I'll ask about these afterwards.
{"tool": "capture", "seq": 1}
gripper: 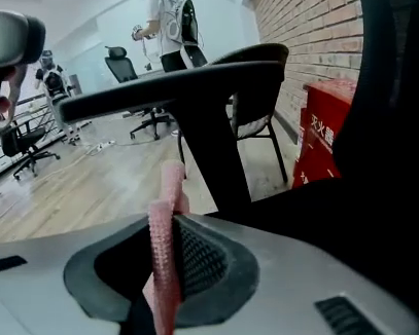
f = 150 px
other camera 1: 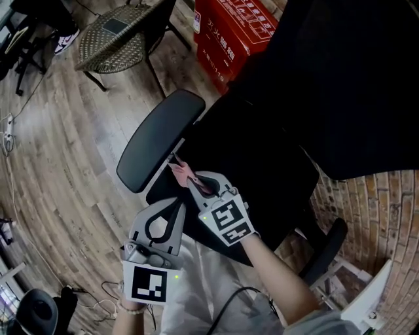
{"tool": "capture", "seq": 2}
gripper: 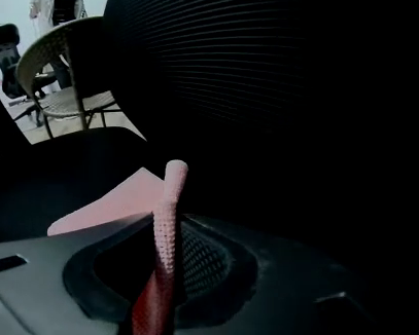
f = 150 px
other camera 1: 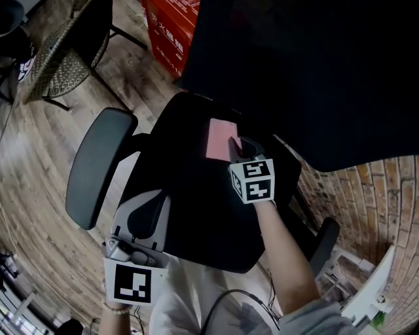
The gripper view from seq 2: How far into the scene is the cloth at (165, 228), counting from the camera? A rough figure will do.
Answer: About 10 centimetres from the camera.
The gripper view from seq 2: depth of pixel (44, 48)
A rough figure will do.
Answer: Roughly 18 centimetres.
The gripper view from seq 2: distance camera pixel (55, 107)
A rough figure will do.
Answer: Roughly 40 centimetres.
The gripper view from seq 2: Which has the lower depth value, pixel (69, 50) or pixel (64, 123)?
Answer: Pixel (69, 50) is nearer the lens.
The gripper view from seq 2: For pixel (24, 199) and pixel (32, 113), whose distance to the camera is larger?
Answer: The more distant is pixel (32, 113).
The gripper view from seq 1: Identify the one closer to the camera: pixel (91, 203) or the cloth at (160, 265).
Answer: the cloth at (160, 265)
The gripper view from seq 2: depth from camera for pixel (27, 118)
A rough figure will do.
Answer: It's about 94 centimetres away.
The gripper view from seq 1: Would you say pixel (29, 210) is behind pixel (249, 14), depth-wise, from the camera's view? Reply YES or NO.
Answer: NO
